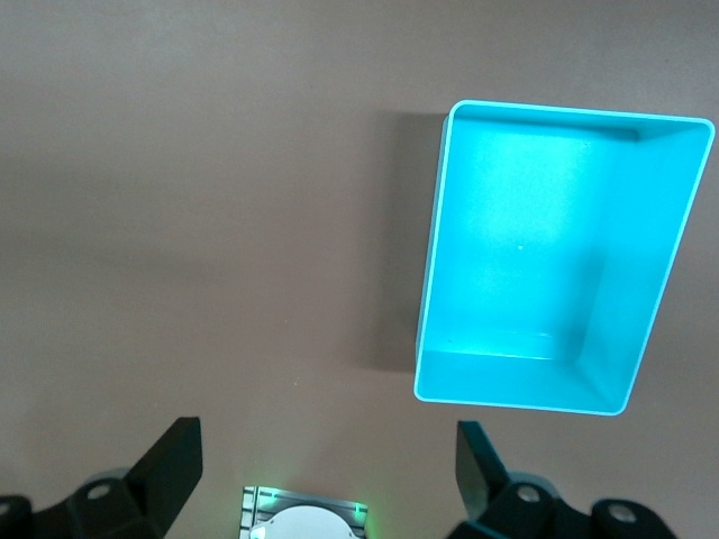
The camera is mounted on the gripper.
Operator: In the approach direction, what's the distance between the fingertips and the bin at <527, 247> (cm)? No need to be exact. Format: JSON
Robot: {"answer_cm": 38}
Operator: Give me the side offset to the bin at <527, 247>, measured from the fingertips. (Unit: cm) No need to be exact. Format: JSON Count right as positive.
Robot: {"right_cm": 22}
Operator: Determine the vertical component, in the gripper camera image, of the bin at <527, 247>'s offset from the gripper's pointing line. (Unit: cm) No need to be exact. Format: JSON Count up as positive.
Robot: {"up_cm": 5}
